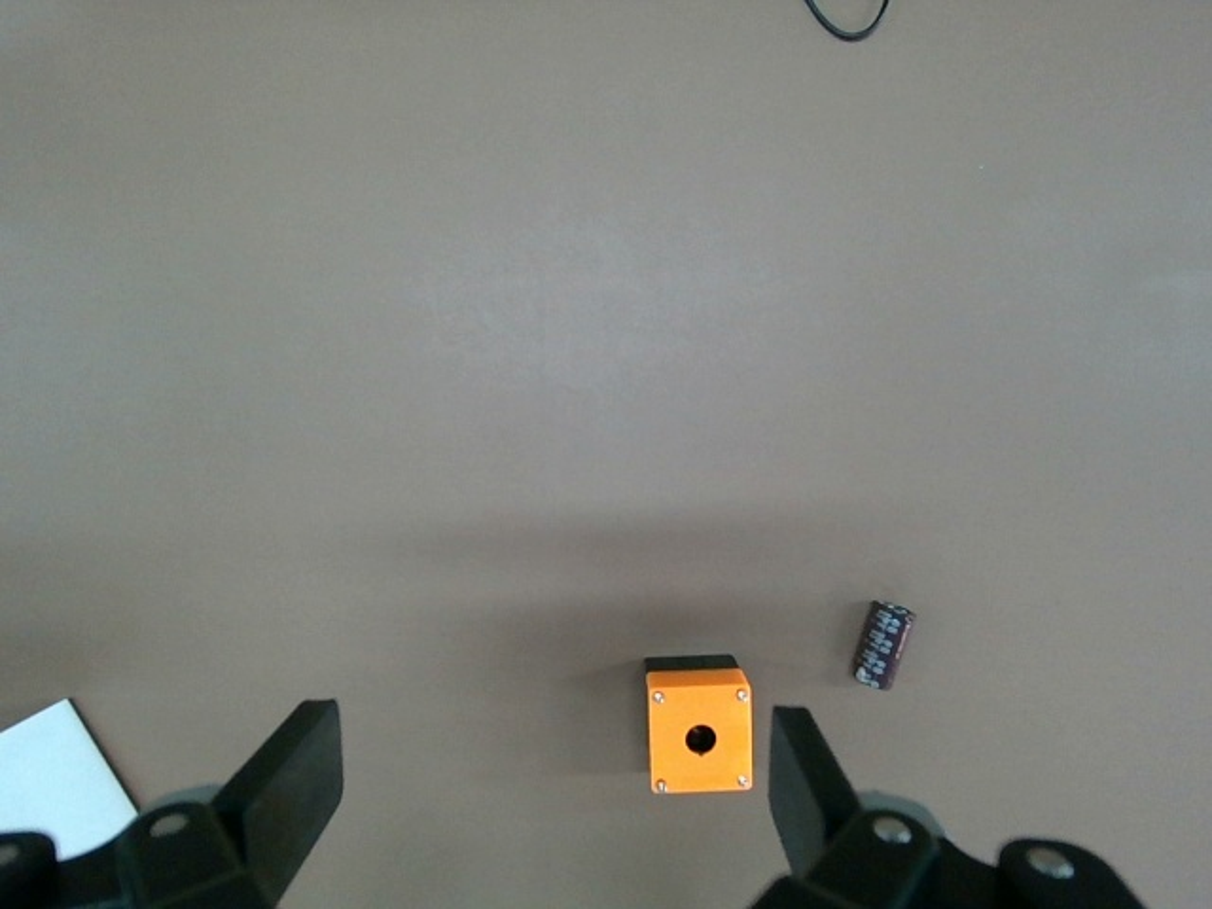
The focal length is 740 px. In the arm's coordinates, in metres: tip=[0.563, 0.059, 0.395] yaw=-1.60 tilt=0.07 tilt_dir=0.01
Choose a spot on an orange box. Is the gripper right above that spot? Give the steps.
Orange box: pixel (701, 695)
Where the gripper would land: (593, 509)
Error right in the image: about 0.076 m
Error up in the image: about -0.129 m
Image right, in the arm's axes = (cos(yaw), sin(yaw)) = (cos(-1.60), sin(-1.60)) = (-0.029, -1.000)
Image up, in the arm's axes = (-sin(yaw), cos(yaw)) = (1.000, -0.029)
Move = error right * image right + error up * image up = 0.076 * (-0.029, -1.000) + (-0.129) * (1.000, -0.029) = (-0.131, -0.072) m
Target = tip + move = (0.563, 0.059) + (-0.131, -0.072) = (0.432, -0.013) m
Length of the move = sqrt((-0.131)^2 + (-0.072)^2) = 0.149 m
Lined up (within 0.02 m)? 0.149 >= 0.02, so no
